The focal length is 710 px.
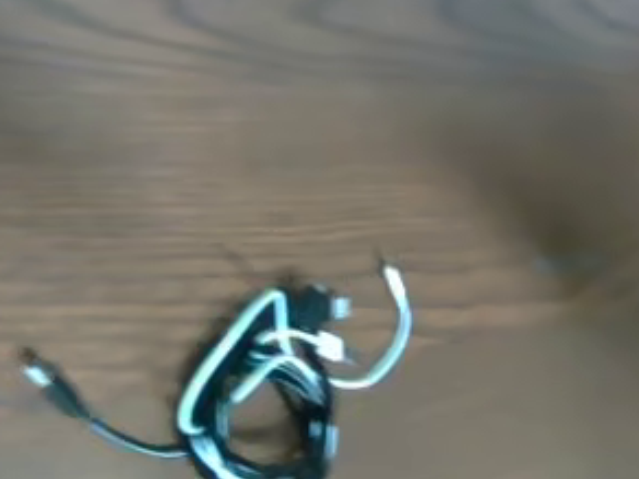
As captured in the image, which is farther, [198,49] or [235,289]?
[198,49]

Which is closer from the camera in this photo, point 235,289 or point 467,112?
point 235,289

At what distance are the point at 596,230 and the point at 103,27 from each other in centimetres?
41.9

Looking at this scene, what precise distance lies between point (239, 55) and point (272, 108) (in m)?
0.04

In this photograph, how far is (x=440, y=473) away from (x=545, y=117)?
316 millimetres

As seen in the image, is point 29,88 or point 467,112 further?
point 467,112

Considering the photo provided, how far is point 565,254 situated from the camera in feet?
1.94

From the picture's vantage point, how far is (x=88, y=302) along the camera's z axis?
0.37m

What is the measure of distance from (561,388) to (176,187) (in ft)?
1.05

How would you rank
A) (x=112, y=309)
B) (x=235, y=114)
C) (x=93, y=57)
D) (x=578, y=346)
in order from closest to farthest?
1. (x=112, y=309)
2. (x=93, y=57)
3. (x=235, y=114)
4. (x=578, y=346)

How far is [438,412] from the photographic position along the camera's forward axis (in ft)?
1.57

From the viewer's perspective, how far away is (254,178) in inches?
17.98

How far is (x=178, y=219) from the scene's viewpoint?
418 millimetres

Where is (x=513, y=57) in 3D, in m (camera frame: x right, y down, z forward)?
(0.155, -0.148, 0.630)

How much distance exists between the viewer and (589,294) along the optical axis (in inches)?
23.31

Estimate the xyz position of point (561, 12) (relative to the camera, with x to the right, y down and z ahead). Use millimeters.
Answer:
(208, -199, 684)

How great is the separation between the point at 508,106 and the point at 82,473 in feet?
1.44

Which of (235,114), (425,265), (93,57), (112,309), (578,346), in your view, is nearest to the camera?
(112,309)

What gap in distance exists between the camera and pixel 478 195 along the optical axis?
0.56m

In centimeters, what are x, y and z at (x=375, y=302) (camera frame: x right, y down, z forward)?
(3.4, 4.2, 47.8)

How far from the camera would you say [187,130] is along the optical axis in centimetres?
44.0

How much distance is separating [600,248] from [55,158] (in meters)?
0.44

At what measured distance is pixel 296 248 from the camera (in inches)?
18.00
